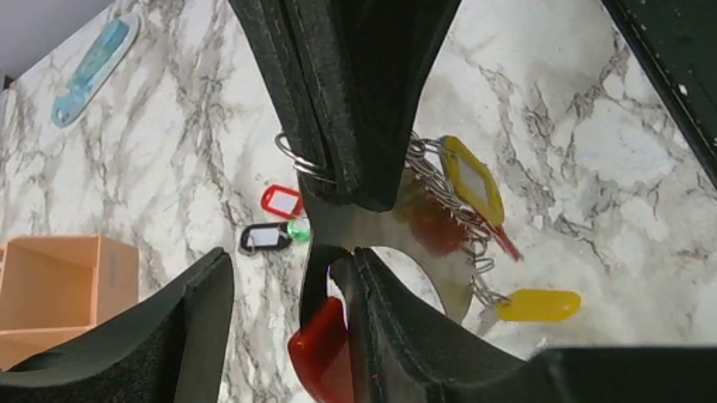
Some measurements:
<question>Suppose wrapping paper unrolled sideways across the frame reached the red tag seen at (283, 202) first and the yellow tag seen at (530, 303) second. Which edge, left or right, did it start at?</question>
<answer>Left.</answer>
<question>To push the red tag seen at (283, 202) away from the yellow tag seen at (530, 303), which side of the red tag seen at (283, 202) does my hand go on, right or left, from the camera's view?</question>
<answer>Right.</answer>
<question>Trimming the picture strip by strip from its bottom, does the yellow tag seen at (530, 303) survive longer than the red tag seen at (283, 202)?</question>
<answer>No.</answer>
